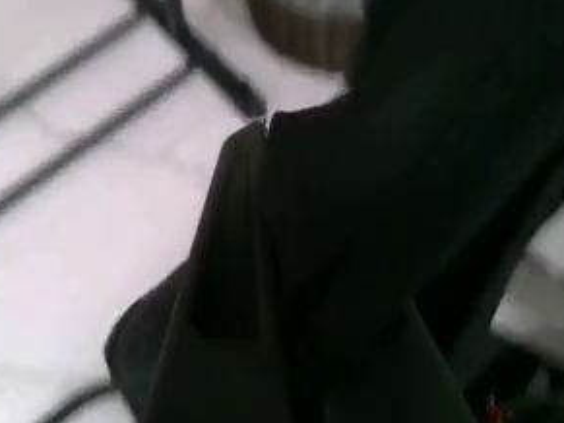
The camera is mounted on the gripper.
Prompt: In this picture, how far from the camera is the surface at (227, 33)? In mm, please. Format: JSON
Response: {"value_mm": 1005}

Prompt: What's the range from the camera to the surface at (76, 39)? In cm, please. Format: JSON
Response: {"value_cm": 100.2}

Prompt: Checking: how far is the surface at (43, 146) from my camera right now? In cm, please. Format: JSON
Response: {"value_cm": 92.1}

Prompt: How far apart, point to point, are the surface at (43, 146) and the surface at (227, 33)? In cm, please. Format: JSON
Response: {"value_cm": 34.4}

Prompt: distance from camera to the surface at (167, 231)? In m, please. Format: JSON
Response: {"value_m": 0.875}

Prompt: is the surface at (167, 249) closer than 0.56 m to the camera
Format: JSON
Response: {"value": false}

